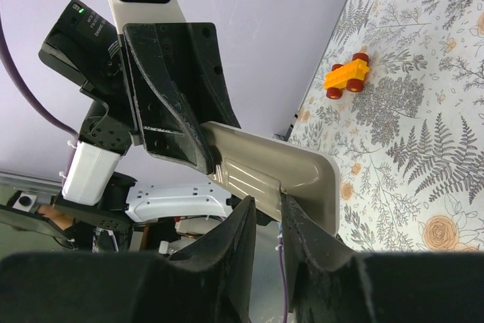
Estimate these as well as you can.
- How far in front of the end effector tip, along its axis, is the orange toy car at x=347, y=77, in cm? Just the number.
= 35.3
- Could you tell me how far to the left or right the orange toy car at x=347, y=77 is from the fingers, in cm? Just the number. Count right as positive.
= 13.3
